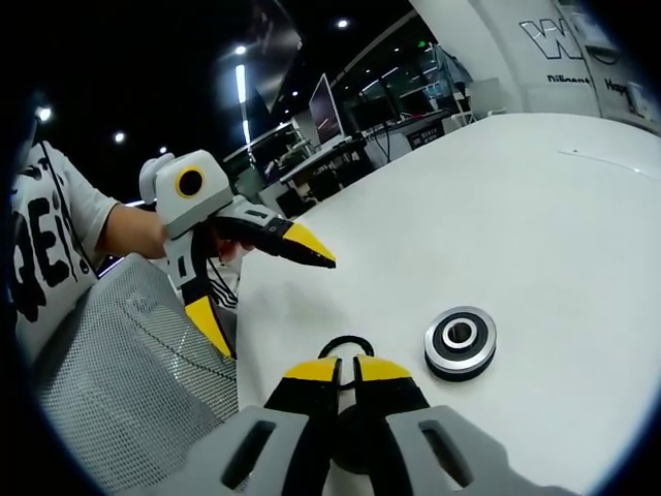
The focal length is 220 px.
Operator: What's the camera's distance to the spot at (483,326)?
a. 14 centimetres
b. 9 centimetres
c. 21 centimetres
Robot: b.
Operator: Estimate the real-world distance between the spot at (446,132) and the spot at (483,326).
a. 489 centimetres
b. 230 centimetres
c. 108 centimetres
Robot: b.
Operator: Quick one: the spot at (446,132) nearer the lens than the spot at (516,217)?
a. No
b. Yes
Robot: a.
